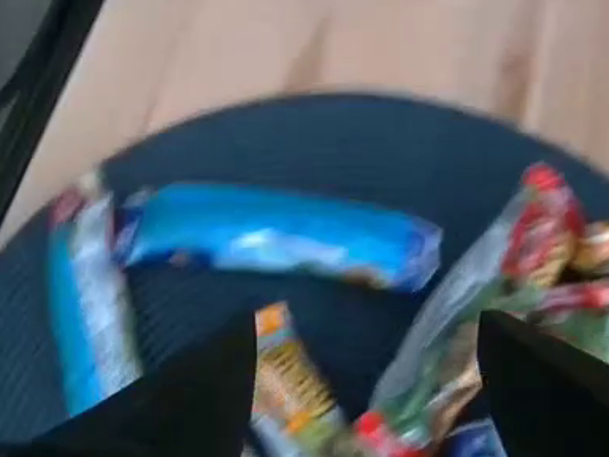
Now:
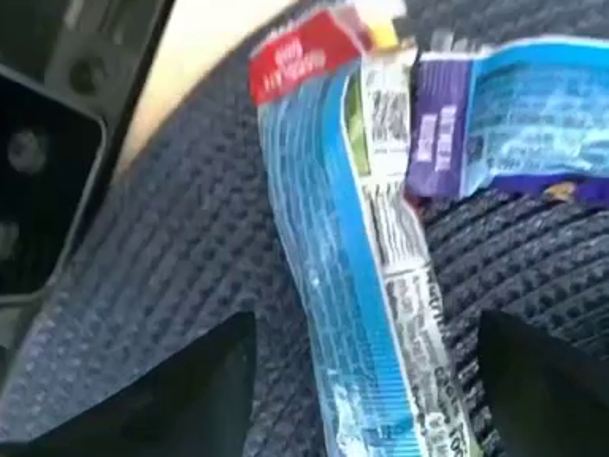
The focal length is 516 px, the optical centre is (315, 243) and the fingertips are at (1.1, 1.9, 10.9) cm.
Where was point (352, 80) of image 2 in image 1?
[82, 213]
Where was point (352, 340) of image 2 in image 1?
[74, 334]
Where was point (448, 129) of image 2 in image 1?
[130, 233]
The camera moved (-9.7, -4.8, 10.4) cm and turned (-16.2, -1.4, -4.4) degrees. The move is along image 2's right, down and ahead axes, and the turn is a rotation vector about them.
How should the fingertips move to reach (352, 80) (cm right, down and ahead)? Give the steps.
In image 1: (82, 213)
Lens distortion: small
With the camera's turn undone = (82, 213) rotated by (16.2, 1.4, 4.4) degrees = (92, 42)
Parallax in x = 92 - 352 = -260 px
Pixels from centre = 92 - 315 = -223 px
Depth = (focal length × move right - pixels from centre × move ahead) / parallax = (516 × (-9.7) - (-223) × 10.4) / (-260) = (-5005.2 - (-2319.2)) / (-260) = -2686 / (-260) = 10.3 cm
Right of the camera = (x - centre x) × depth / focal length = (352 - 315) × 10.3 / 516 = 0.7 cm
Down from the camera = (y - centre y) × depth / focal length = (80 - 243) × 10.3 / 516 = -3.3 cm
From the fingertips = (right, down, depth) - fingertips = (0.7, -3.3, 10.3) - (1.1, 1.9, 10.9) = (-0.4, -5.2, -0.6) cm
Between the fingers? no
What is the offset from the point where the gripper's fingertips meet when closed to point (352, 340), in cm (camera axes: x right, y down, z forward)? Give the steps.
In image 1: (74, 334)
Lens distortion: small
With the camera's turn undone = (74, 334) rotated by (16.2, 1.4, 4.4) degrees = (90, 169)
Parallax in x = 90 - 352 = -262 px
Pixels from centre = 90 - 315 = -225 px
Depth = (focal length × move right - pixels from centre × move ahead) / parallax = (516 × (-9.7) - (-225) × 10.4) / (-262) = (-5005.2 - (-2340)) / (-262) = -2665.2 / (-262) = 10.2 cm
Right of the camera = (x - centre x) × depth / focal length = (352 - 315) × 10.2 / 516 = 0.7 cm
Down from the camera = (y - centre y) × depth / focal length = (340 - 243) × 10.2 / 516 = 1.9 cm
From the fingertips = (right, down, depth) - fingertips = (0.7, 1.9, 10.2) - (1.1, 1.9, 10.9) = (-0.4, 0.0, -0.7) cm
Between the fingers? yes
